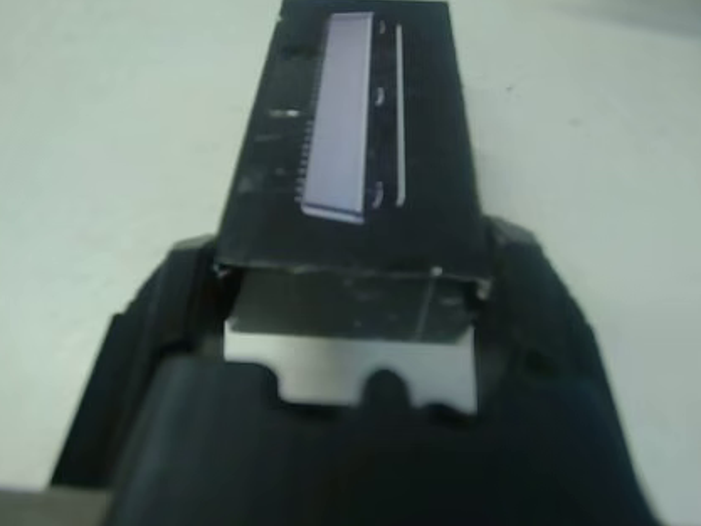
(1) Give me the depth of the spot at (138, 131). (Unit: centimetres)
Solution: Around 20.2 centimetres.
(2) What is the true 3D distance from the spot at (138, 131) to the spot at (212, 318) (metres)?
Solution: ~0.145 metres
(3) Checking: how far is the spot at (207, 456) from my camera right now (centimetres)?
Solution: 4.8 centimetres from the camera.
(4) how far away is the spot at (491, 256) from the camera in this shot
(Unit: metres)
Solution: Close to 0.094 metres.
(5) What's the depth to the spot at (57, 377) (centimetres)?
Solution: Roughly 14.7 centimetres.
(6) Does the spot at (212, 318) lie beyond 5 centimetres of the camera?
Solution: yep
